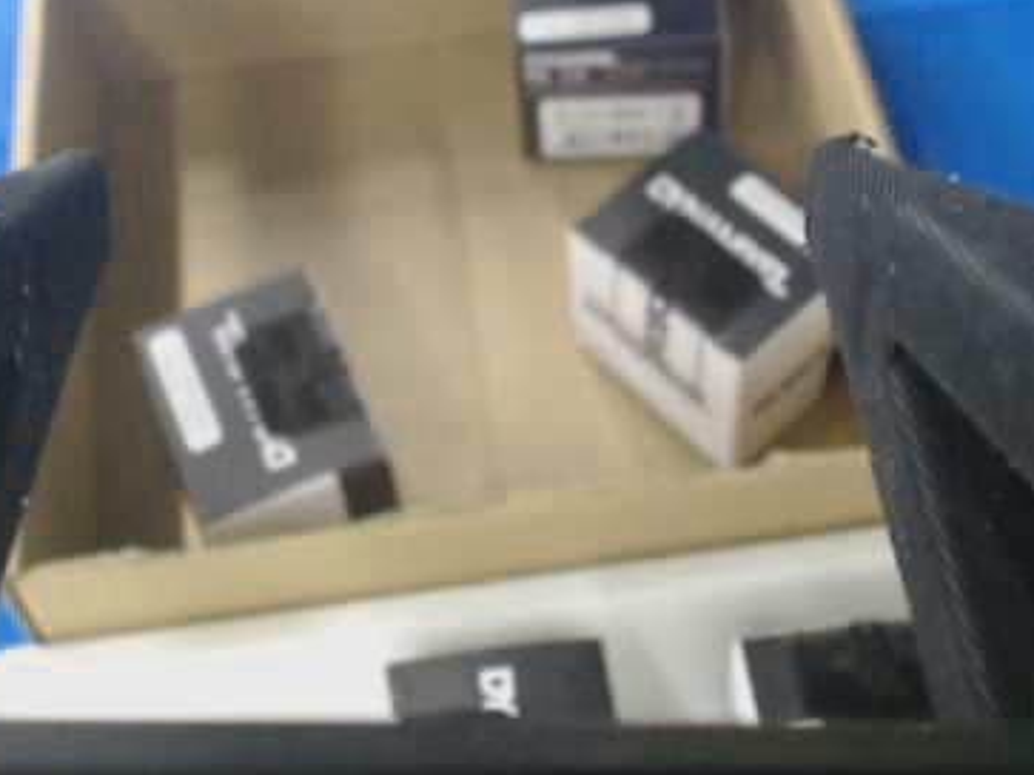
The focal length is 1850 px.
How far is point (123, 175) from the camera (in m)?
0.562
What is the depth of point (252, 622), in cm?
42.6
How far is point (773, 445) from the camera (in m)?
0.481
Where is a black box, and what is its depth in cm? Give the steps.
Location: (616, 4)
Edges: (517, 43), (725, 36)
Span in the image = √((725 - 517)² + (43 - 36)²) = 208 px
Physical span ≈ 5.7 cm
Distance from the camera = focal length · physical span / span in the image = 1850 · 5.7 / 208 = 50.7 cm
